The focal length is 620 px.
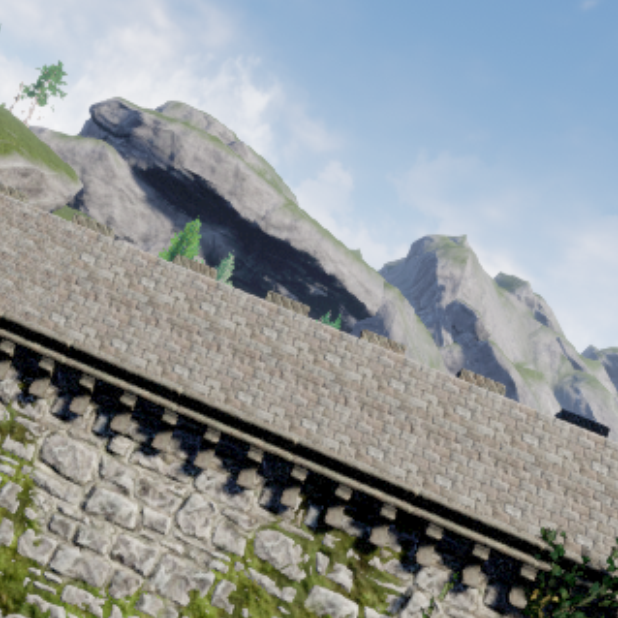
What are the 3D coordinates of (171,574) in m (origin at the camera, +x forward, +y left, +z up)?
(13.73, 2.95, -5.36)

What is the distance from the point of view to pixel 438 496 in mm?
14024

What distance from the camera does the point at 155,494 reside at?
13.9 metres

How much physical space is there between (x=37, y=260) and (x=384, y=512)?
939 centimetres

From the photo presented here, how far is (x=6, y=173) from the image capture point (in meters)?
51.0

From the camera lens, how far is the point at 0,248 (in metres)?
13.8

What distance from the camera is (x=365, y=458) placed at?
45.9 ft

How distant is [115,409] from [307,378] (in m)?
4.34

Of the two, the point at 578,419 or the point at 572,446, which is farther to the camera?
the point at 578,419

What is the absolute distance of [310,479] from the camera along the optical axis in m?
14.3

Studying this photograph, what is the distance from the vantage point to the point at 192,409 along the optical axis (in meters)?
13.9

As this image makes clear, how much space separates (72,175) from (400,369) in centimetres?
5751

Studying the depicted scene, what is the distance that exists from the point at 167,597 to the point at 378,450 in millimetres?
5284

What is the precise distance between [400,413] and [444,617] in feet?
13.3

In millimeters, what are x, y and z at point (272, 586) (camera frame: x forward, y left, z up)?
(13919, 867, -5567)

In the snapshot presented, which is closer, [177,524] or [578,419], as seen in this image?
[177,524]

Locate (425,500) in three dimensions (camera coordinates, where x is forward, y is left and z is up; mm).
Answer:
(13978, -2311, -3822)

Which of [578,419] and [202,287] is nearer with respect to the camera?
[202,287]

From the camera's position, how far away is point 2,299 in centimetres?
1363

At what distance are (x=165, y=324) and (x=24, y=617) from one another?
6437 millimetres

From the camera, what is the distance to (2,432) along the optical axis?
13.7 meters
